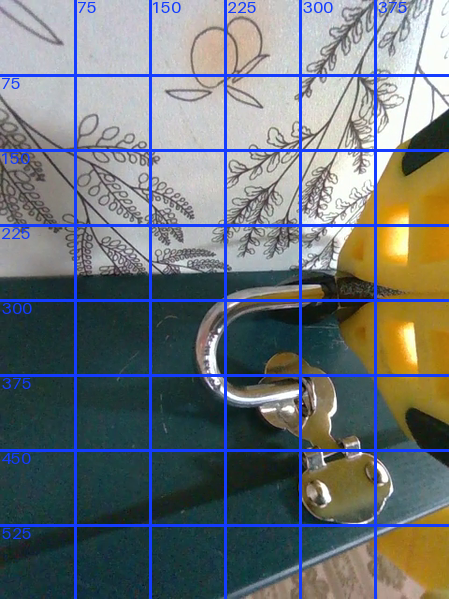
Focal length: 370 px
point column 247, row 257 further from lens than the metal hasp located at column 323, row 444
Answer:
yes
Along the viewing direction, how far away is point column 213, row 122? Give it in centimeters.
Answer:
7.3 cm
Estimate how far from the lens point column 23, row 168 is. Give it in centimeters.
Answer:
6.9 cm
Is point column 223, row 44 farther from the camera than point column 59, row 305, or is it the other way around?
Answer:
point column 59, row 305
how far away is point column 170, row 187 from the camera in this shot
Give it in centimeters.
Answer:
8.2 cm
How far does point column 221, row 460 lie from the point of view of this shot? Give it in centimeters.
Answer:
7.3 cm
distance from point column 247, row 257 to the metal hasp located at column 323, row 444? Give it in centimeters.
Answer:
5.6 cm
